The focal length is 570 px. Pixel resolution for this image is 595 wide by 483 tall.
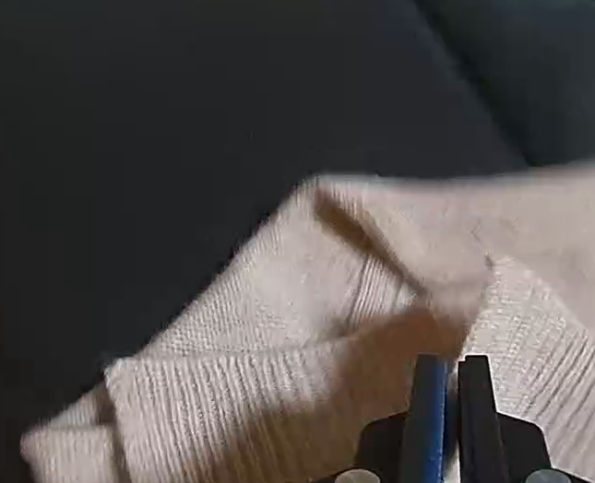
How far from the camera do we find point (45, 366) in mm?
205

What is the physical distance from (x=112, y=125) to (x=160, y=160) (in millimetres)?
34

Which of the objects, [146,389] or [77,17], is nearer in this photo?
[146,389]

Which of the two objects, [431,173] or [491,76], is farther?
[491,76]

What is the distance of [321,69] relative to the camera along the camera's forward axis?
338 millimetres

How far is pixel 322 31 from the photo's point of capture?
361 millimetres

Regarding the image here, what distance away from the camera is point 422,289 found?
22.7cm

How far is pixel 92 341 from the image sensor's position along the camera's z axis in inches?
8.51

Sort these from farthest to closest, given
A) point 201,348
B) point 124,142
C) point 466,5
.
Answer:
point 466,5 > point 124,142 > point 201,348

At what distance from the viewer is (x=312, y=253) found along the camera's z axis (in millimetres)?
241

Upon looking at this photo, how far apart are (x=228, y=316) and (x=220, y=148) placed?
9.9cm

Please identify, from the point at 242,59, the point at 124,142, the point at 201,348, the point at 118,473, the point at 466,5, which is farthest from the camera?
the point at 466,5

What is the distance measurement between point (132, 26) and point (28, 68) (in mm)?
71

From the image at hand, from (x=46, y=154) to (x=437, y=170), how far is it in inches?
8.32

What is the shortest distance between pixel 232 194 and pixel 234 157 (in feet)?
0.077

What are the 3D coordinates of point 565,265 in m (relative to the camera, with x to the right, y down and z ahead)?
(0.129, 0.012, 0.255)

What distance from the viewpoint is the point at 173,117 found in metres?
0.289

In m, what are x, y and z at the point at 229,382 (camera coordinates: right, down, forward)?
(-0.024, 0.047, 0.188)

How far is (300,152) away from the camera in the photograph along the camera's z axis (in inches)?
11.63

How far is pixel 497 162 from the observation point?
1.081 ft

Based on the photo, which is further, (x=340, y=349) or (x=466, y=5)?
(x=466, y=5)

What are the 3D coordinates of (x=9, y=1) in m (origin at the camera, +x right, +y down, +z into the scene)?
(-0.195, -0.145, 0.310)

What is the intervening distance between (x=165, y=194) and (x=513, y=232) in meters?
0.168
